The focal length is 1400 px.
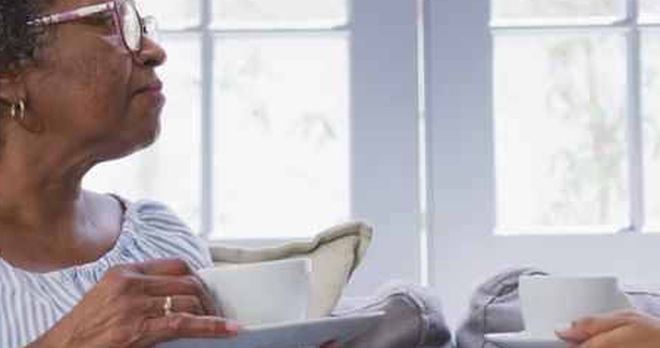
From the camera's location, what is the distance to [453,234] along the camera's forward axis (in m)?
2.53

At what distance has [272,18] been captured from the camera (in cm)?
265

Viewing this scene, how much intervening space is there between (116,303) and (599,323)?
1.59 ft

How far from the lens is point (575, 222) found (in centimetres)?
257

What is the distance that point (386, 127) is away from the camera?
253 cm

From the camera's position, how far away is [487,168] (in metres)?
2.53

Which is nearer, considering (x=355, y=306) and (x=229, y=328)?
(x=229, y=328)

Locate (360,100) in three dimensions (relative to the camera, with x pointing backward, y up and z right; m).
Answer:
(-2.54, 0.13, 0.05)

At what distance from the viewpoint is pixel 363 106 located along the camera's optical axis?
2.54m

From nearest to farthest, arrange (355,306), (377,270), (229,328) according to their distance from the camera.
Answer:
1. (229,328)
2. (355,306)
3. (377,270)

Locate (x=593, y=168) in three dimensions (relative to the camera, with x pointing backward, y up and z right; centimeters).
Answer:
(-258, 1, 49)

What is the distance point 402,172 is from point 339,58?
27 cm

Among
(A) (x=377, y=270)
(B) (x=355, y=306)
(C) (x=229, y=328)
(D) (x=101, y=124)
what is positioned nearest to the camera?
(C) (x=229, y=328)

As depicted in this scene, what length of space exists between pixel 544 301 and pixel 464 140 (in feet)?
3.58

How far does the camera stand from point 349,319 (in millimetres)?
1411

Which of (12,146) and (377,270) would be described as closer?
(12,146)

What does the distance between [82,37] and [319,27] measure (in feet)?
2.90

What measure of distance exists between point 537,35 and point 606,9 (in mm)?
144

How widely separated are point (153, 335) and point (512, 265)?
1.22 metres

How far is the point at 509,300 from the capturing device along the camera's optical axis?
206cm

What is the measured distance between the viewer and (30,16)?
5.78 ft

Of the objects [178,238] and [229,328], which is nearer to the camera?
[229,328]

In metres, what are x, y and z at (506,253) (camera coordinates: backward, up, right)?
(-2.52, -0.14, 0.32)
